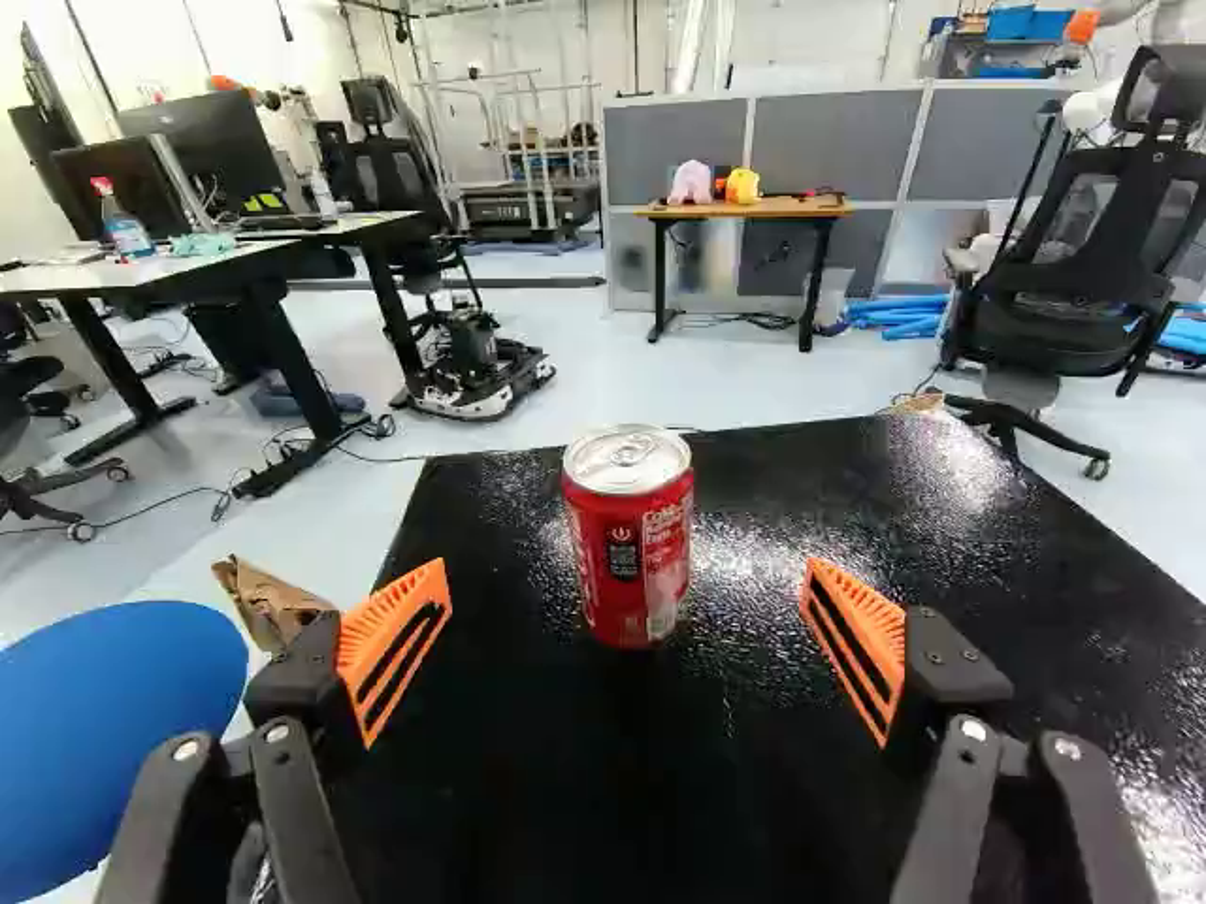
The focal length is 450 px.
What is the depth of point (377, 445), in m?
1.905
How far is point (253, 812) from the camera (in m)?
0.106
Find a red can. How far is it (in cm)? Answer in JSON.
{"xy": [626, 475], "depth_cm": 18.4}
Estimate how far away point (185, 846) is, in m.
0.084
